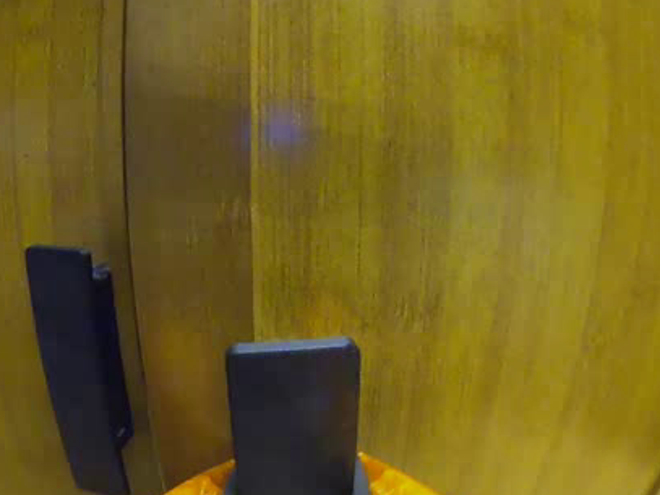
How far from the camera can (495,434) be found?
17.8 cm

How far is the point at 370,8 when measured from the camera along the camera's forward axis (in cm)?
13.4

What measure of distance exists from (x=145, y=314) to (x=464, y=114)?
0.371 ft

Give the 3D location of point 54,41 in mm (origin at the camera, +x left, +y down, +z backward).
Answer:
(97, -83, -152)

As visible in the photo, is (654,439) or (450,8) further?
(654,439)

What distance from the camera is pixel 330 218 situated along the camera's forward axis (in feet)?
0.49

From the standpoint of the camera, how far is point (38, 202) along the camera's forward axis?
0.17 meters

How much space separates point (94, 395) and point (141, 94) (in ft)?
0.38

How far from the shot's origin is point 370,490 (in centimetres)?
11.4

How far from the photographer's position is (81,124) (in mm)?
159

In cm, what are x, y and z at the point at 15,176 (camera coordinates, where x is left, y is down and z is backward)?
(11.8, -3.0, -16.8)

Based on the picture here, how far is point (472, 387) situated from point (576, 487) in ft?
0.31

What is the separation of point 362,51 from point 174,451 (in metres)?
0.15

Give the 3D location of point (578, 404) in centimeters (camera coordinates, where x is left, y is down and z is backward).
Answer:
(-9.8, 7.0, -17.9)

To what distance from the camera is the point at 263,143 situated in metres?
0.14

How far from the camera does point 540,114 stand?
14.7 centimetres

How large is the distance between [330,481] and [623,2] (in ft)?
0.62

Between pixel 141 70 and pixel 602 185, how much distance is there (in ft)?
0.48

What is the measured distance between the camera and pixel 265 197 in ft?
0.48

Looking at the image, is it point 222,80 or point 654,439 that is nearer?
point 222,80
